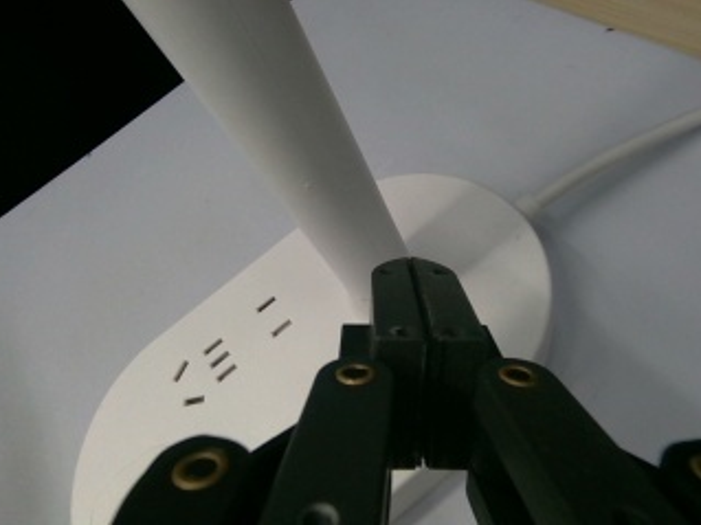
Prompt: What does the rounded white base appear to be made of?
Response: Smooth plastic

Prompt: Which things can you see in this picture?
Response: White base with slots and a post, white cable, pale surface, black gripper

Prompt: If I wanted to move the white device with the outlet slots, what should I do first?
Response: Unplug its cord

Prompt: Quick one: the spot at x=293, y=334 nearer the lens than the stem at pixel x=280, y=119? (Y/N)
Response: N

